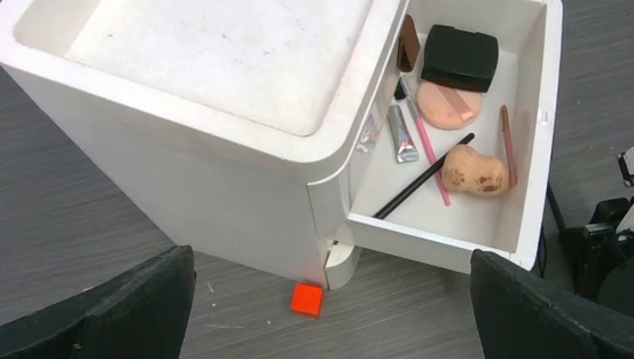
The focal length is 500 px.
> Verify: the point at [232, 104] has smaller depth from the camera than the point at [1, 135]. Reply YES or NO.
YES.
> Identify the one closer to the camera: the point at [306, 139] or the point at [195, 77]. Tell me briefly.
The point at [306, 139].
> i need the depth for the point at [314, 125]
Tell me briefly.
10.7in, roughly.
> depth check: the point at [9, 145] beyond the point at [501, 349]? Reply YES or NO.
YES.
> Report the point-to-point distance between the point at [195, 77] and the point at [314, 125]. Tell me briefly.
About 3.1in.
